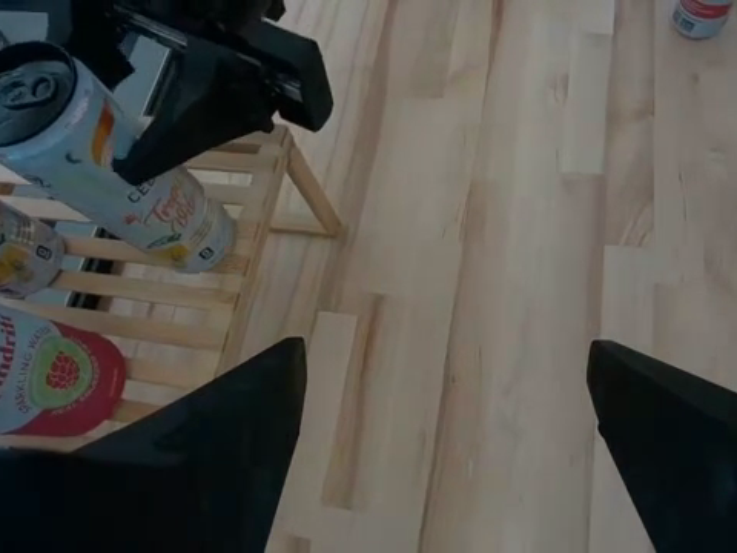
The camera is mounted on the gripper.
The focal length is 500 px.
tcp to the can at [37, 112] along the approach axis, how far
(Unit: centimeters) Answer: 12.2
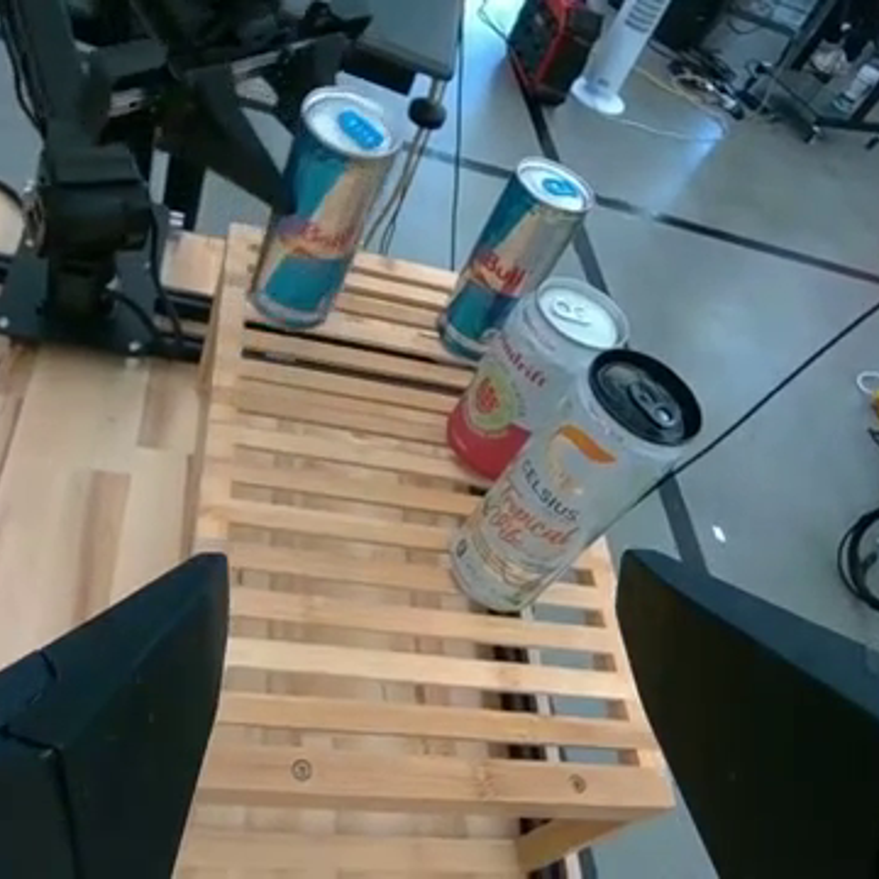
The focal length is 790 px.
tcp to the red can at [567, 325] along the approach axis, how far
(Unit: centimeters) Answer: 31.9
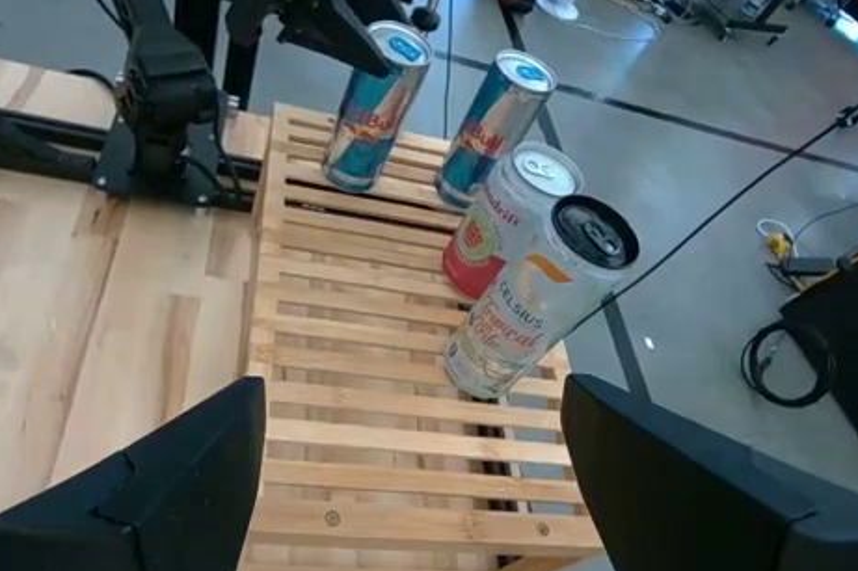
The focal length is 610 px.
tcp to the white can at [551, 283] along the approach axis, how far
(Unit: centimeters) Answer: 22.2
